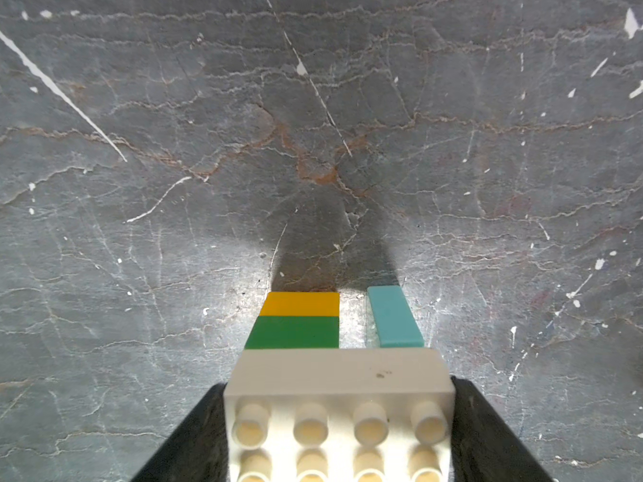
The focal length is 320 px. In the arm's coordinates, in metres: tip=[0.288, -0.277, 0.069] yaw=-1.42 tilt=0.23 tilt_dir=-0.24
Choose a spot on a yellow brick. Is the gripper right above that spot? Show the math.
Yellow brick: pixel (317, 304)
Going straight down, the gripper lands at: (341, 404)
Offset right in the picture ≈ -0.007 m
Offset up in the picture ≈ 0.008 m
Picture right, in the arm's axes = (cos(yaw), sin(yaw)) = (cos(-1.42), sin(-1.42)) = (0.150, -0.989)
Picture up, in the arm's axes = (-sin(yaw), cos(yaw)) = (0.989, 0.150)
Move = offset right × picture right + offset up × picture up = -0.007 × (0.150, -0.989) + 0.008 × (0.989, 0.150) = (0.007, 0.008) m
Goal = tip + move = (0.288, -0.277) + (0.007, 0.008) = (0.295, -0.269) m
Length of the move = √(0.007² + 0.008²) = 0.011 m
Lined up (within 0.02 m)? 0.011 < 0.02, so yes
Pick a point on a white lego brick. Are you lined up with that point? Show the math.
White lego brick: pixel (320, 392)
Going straight down, the gripper lands at: (341, 404)
Offset right in the picture ≈ -0.006 m
Offset up in the picture ≈ 0.011 m
Picture right, in the arm's axes = (cos(yaw), sin(yaw)) = (cos(-1.42), sin(-1.42)) = (0.150, -0.989)
Picture up, in the arm's axes = (-sin(yaw), cos(yaw)) = (0.989, 0.150)
Move = offset right × picture right + offset up × picture up = -0.006 × (0.150, -0.989) + 0.011 × (0.989, 0.150) = (0.010, 0.008) m
Goal = tip + move = (0.288, -0.277) + (0.010, 0.008) = (0.298, -0.269) m
Length of the move = √(0.010² + 0.008²) = 0.013 m
Lined up (within 0.02 m)? 0.013 < 0.02, so yes
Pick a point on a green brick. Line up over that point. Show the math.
Green brick: pixel (279, 332)
Going straight down, the gripper lands at: (341, 404)
Offset right in the picture ≈ -0.020 m
Offset up in the picture ≈ 0.008 m
Picture right, in the arm's axes = (cos(yaw), sin(yaw)) = (cos(-1.42), sin(-1.42)) = (0.150, -0.989)
Picture up, in the arm's axes = (-sin(yaw), cos(yaw)) = (0.989, 0.150)
Move = offset right × picture right + offset up × picture up = -0.020 × (0.150, -0.989) + 0.008 × (0.989, 0.150) = (0.005, 0.021) m
Goal = tip + move = (0.288, -0.277) + (0.005, 0.021) = (0.293, -0.256) m
Length of the move = √(0.005² + 0.021²) = 0.022 m
Lined up before the move (within 0.02 m)? 0.022 ≥ 0.02, so no
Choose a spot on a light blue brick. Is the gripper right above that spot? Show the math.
Light blue brick: pixel (397, 330)
Going straight down, the gripper lands at: (341, 404)
Offset right in the picture ≈ 0.022 m
Offset up in the picture ≈ 0.008 m
Picture right, in the arm's axes = (cos(yaw), sin(yaw)) = (cos(-1.42), sin(-1.42)) = (0.150, -0.989)
Picture up, in the arm's axes = (-sin(yaw), cos(yaw)) = (0.989, 0.150)
Move = offset right × picture right + offset up × picture up = 0.022 × (0.150, -0.989) + 0.008 × (0.989, 0.150) = (0.011, -0.021) m
Goal = tip + move = (0.288, -0.277) + (0.011, -0.021) = (0.299, -0.298) m
Length of the move = √(0.011² + (-0.021)²) = 0.024 m
Lined up (within 0.02 m)? 0.024 ≥ 0.02, so no
